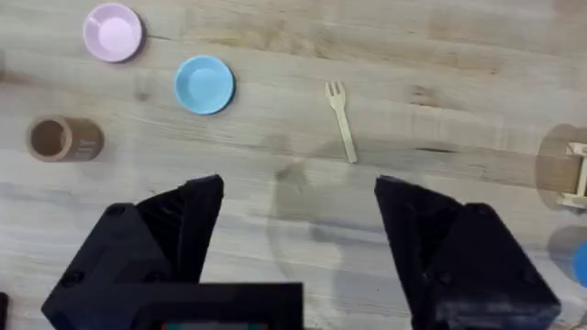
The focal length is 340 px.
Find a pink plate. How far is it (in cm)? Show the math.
Position in the image: (113, 31)
Edges: (84, 28), (143, 38)
Apparent size = √((143 - 84)² + (38 - 28)²) = 60 px
Real size ≈ 8.2 cm
Depth = focal length · real size / apparent size = 340 · 8.2 / 60 = 46.5 cm
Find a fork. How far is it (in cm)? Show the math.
Position in the image: (341, 119)
Edges: (331, 82), (357, 160)
Apparent size = √((357 - 331)² + (160 - 82)²) = 82 px
Real size ≈ 11.3 cm
Depth = focal length · real size / apparent size = 340 · 11.3 / 82 = 46.9 cm
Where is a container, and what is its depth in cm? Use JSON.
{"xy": [63, 138], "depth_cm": 43.3}
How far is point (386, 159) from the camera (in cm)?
46.2
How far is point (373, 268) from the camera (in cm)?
46.3
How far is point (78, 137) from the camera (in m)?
0.41
